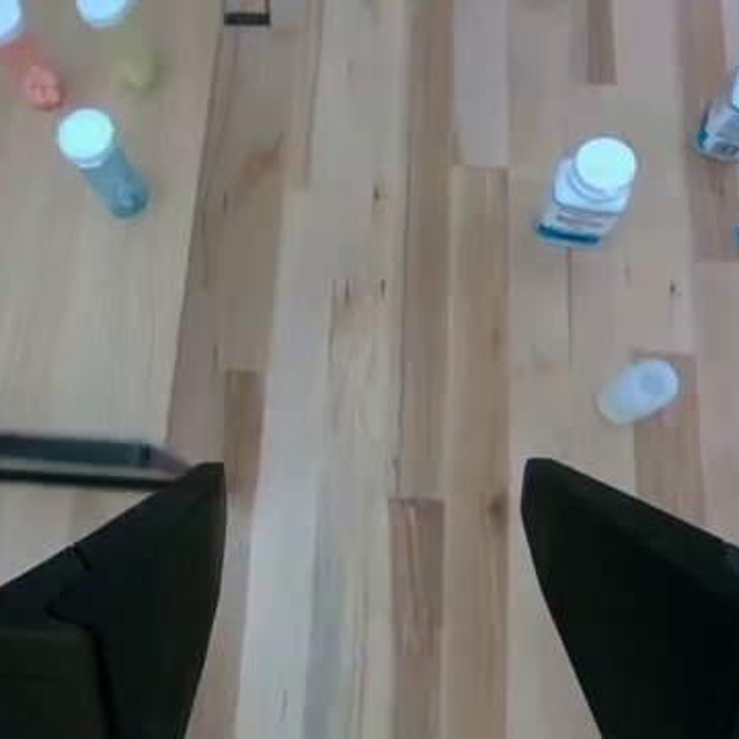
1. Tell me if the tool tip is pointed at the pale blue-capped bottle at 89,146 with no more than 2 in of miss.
No
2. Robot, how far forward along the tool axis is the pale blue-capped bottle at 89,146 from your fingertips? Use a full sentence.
The fingertips would draw level with the pale blue-capped bottle at 89,146 after a forward move of 22.5 cm.
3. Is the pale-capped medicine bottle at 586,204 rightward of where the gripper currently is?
Yes
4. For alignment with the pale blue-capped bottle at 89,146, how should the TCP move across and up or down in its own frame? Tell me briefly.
It's 11.4 cm to the left and 5.1 cm up.
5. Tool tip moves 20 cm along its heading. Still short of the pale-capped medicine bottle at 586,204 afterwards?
Yes
